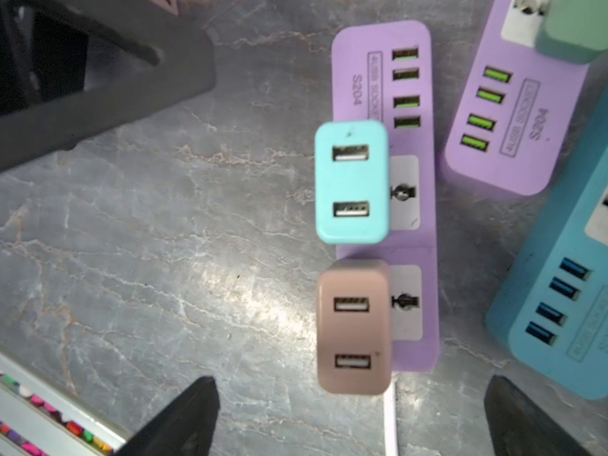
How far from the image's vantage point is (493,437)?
8.8 cm

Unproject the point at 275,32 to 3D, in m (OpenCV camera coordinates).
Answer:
(-0.017, -0.114, 0.189)

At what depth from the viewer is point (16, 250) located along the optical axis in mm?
245

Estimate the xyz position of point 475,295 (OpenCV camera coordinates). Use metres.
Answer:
(0.097, 0.036, 0.156)

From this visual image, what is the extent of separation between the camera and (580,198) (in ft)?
0.379

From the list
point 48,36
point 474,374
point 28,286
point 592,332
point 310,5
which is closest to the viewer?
point 592,332

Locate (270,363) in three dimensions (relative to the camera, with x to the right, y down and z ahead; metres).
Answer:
(-0.019, 0.078, 0.191)

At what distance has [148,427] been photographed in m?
0.080

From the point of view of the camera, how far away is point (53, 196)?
9.28 inches

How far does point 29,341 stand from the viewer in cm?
24.1

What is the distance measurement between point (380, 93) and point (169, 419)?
0.467 ft

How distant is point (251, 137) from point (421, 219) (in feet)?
0.381

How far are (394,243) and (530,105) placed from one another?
86mm

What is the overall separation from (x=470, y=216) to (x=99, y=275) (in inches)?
9.53

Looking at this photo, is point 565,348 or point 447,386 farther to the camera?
point 447,386

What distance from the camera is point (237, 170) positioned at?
0.196m

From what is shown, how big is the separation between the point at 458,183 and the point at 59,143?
0.511ft

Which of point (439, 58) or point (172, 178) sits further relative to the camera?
point (172, 178)

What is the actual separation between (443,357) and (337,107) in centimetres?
14.1

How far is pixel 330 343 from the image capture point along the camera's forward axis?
0.337ft

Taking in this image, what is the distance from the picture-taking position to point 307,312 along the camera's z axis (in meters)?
0.184

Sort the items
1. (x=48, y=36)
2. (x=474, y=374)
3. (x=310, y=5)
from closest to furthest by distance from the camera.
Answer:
(x=474, y=374) → (x=310, y=5) → (x=48, y=36)
